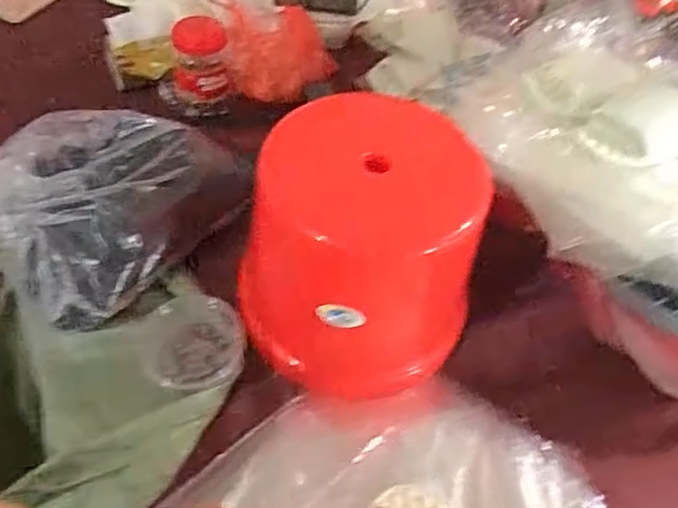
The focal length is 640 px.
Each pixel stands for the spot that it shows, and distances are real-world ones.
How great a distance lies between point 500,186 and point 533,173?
3.7 cm

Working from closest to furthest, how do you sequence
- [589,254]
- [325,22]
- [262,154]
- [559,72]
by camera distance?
[589,254], [262,154], [559,72], [325,22]

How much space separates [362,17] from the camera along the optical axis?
113.0 centimetres

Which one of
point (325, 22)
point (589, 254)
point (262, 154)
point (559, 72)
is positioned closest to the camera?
point (589, 254)

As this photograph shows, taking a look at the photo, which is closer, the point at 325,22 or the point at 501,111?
the point at 501,111

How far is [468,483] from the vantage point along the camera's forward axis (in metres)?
0.728

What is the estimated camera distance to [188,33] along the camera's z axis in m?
0.959

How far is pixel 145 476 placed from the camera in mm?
688

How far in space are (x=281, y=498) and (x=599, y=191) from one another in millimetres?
450

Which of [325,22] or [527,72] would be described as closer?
[527,72]

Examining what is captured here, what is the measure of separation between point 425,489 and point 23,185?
1.923 ft

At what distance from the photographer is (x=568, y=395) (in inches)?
31.60

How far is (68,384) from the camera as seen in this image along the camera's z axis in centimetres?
75.3

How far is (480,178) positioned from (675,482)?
410 mm

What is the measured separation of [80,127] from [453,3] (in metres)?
0.677

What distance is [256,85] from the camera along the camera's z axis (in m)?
1.057

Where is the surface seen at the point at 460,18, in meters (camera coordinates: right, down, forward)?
(0.220, -0.432, 1.146)

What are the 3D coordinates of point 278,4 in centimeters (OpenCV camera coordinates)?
(-11.1, -45.6, 113.8)

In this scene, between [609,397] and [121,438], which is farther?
[609,397]

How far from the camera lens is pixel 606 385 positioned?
804 mm

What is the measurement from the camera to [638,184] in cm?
66.0

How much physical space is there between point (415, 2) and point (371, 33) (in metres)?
0.097

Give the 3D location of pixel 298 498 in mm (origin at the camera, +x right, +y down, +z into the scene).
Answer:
(-42, 247, 681)
